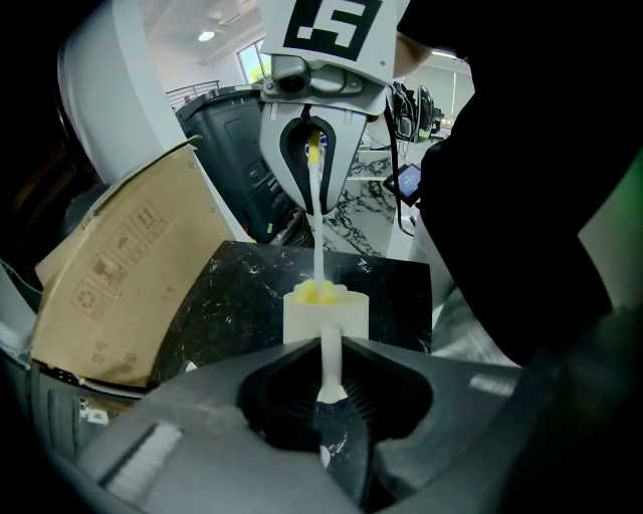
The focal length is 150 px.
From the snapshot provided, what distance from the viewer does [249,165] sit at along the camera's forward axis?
27.79 inches

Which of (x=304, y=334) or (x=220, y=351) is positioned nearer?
(x=304, y=334)

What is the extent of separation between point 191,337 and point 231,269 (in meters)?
0.168

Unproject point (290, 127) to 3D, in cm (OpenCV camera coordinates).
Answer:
(-3.0, -11.6, 10.4)

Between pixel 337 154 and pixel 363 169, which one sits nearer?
pixel 337 154

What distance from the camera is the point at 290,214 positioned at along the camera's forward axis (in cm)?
112.3

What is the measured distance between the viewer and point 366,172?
0.874m

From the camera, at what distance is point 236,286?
0.278 meters

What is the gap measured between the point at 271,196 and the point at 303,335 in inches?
39.07

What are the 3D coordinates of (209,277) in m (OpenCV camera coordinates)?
(-0.276, 0.038, 0.309)

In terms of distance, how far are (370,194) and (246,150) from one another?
0.698m

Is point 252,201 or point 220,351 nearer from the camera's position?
point 220,351

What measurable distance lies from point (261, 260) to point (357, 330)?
0.255 meters

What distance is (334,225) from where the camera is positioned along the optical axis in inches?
31.44

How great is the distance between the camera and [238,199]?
2.425 feet

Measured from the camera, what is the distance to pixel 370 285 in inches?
9.11

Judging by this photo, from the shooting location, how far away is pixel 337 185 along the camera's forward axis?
135mm

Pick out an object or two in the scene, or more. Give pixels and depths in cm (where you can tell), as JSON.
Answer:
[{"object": "thin white shaft", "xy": [318, 226], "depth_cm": 15.9}, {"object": "dark bin", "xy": [236, 152], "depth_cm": 61.2}, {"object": "brown cardboard box", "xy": [122, 270]}]
